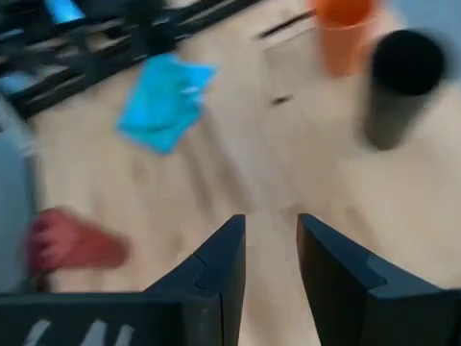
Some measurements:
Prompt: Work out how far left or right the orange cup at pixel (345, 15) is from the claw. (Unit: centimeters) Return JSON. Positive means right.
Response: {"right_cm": 11.8}

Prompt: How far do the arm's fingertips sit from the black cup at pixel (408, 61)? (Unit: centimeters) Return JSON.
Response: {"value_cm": 29.2}

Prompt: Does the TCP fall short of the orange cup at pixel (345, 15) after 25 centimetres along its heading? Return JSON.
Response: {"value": true}

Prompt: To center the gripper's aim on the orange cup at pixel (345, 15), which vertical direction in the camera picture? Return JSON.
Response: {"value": "up"}

